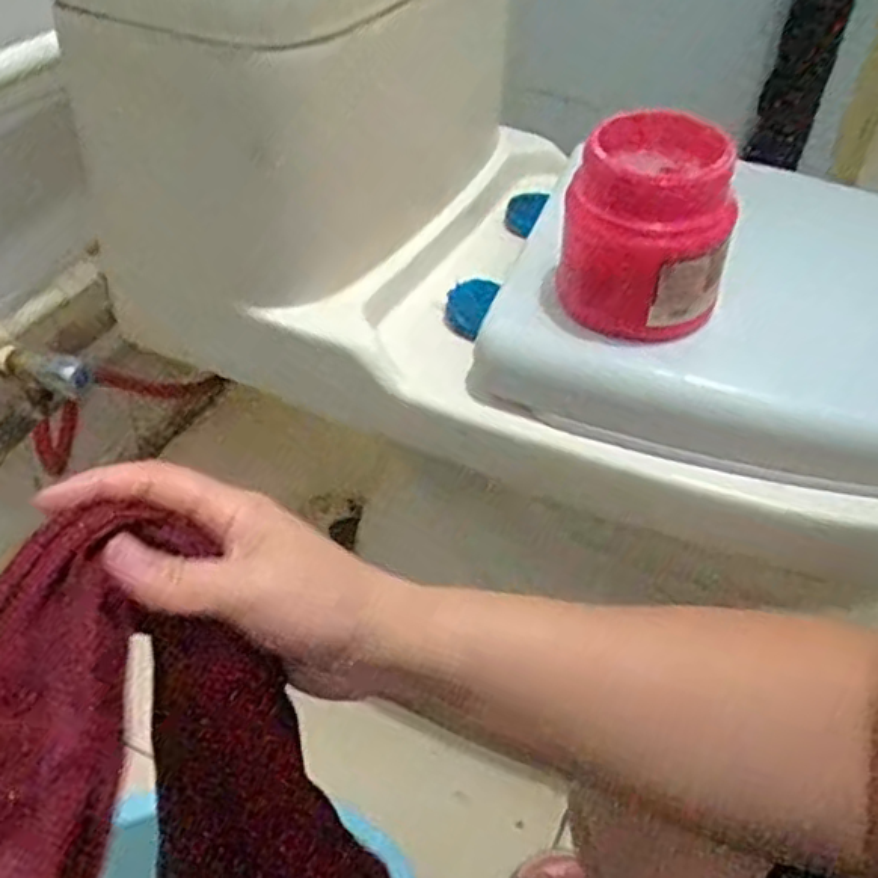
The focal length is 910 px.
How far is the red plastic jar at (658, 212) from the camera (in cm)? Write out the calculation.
Endpoints: (647, 109), (647, 343)
True span ≈ 14.2 cm
Span in pixels = 343 − 109 = 234 px
Distance from the camera = focal length × true span ÷ span in pixels = 910 × 14.2 ÷ 234 = 55.2 cm
